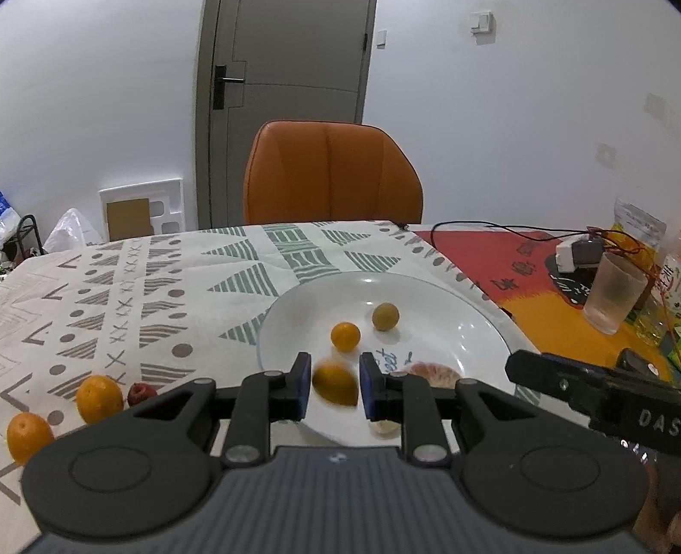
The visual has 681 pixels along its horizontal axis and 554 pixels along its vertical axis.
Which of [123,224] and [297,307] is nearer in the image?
[297,307]

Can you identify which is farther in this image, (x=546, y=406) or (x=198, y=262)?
(x=198, y=262)

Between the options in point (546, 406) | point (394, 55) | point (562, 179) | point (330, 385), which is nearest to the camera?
point (330, 385)

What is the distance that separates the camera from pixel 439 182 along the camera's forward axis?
1173 mm

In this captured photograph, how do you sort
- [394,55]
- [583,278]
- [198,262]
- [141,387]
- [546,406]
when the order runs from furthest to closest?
[394,55] → [583,278] → [198,262] → [546,406] → [141,387]

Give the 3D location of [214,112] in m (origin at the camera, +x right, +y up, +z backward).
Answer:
(-0.608, 0.805, -1.327)

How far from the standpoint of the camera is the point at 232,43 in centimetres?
117.3

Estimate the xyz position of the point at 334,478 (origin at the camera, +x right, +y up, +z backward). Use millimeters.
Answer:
(-1, -36, -49)

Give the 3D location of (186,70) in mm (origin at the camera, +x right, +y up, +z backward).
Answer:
(-725, 987, -1161)

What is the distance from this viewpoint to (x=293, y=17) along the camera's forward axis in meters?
1.204

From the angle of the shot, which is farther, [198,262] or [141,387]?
[198,262]

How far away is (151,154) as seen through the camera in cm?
129.7

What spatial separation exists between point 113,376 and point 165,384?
0.157 ft

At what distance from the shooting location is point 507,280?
44.5 cm

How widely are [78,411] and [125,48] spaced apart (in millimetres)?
1653

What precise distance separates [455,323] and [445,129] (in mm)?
1041

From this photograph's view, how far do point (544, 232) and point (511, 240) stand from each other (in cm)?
19.3

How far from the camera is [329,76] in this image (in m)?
1.444

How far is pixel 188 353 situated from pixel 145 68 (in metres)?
1.554

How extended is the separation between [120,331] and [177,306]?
0.216 feet

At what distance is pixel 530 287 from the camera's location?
43.8 cm

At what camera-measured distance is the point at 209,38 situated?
1.115 metres

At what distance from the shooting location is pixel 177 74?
1154mm
